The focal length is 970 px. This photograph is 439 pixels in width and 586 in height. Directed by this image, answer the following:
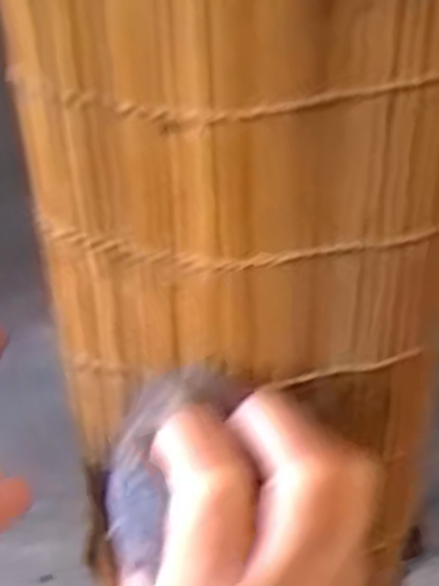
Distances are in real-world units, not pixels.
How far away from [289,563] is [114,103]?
0.14 m

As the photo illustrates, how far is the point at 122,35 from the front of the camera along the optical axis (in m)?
0.25

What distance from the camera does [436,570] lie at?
0.84 metres

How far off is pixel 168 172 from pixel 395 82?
6.7 centimetres

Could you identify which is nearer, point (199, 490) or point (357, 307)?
point (199, 490)

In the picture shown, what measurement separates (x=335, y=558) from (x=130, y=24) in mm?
166

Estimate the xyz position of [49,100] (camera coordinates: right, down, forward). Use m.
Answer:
(-0.047, -0.053, 0.269)

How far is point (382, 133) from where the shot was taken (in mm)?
277

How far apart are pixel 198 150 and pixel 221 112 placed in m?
0.01

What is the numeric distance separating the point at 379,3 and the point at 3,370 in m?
0.43

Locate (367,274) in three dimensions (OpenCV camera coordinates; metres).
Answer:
(0.046, -0.006, 0.303)

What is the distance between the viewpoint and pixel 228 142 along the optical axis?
0.27 metres

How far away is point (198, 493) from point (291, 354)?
61 millimetres

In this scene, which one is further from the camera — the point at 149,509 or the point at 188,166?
the point at 149,509

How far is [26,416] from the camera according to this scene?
2.147 ft

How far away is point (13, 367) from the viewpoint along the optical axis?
0.62m

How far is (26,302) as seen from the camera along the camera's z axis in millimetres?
568

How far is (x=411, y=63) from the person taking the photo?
0.26 metres

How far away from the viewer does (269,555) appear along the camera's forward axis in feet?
0.94

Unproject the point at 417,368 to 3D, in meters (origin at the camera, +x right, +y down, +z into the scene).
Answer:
(0.069, 0.027, 0.339)
